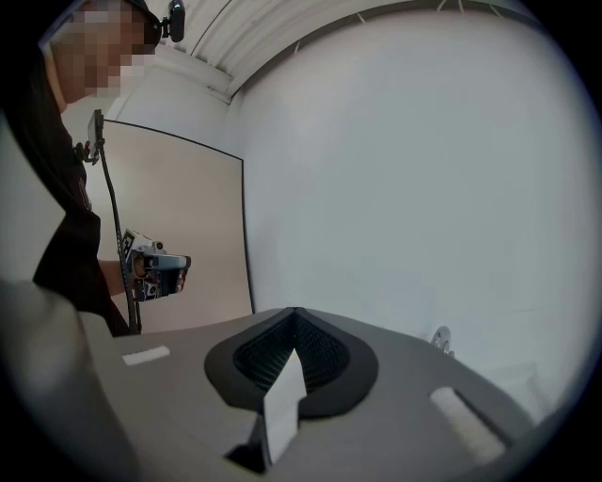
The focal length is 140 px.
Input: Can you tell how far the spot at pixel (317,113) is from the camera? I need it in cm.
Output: Around 53.5 centimetres
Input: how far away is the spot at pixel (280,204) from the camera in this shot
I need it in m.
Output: Around 0.649 metres
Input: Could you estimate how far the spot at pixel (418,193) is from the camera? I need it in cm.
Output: Around 32.7 centimetres
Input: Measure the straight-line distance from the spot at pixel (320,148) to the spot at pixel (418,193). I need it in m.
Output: Around 0.405 metres
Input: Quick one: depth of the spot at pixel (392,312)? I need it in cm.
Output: Around 35.6 centimetres
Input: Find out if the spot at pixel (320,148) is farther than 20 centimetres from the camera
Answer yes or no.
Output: Yes
